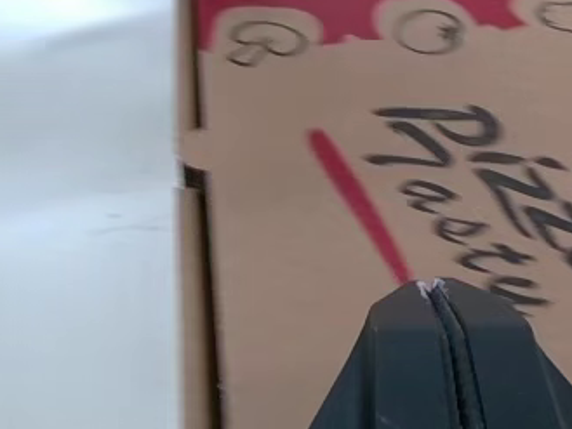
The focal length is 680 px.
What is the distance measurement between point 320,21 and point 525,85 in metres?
0.066

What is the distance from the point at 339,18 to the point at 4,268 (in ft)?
0.406

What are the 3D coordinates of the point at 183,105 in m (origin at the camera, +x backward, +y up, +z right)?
(-0.195, 0.030, -0.028)

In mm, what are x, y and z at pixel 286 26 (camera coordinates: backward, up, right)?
(-211, 57, 0)

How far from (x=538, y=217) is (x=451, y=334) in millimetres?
90

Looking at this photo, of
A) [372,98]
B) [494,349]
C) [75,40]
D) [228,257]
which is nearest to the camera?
[494,349]

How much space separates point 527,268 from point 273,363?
61 mm

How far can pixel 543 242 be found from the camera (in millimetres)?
148

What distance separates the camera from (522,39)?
0.197 metres

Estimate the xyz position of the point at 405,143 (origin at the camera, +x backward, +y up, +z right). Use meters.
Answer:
(-0.172, 0.018, 0.031)

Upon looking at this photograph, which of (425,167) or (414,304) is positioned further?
(425,167)

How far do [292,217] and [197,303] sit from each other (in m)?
0.027

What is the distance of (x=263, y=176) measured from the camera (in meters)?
0.160

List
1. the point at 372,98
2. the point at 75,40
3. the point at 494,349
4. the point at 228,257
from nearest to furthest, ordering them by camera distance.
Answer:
1. the point at 494,349
2. the point at 228,257
3. the point at 372,98
4. the point at 75,40

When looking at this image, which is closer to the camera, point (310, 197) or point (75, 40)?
point (310, 197)

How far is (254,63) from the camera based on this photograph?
20.0 cm

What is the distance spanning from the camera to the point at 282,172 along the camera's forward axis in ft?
0.526

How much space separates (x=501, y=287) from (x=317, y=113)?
0.067 metres

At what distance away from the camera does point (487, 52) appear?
0.194 metres

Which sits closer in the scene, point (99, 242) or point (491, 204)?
point (491, 204)

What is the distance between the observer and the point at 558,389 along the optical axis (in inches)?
2.60

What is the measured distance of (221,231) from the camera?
0.149m

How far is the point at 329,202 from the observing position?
15.2 centimetres
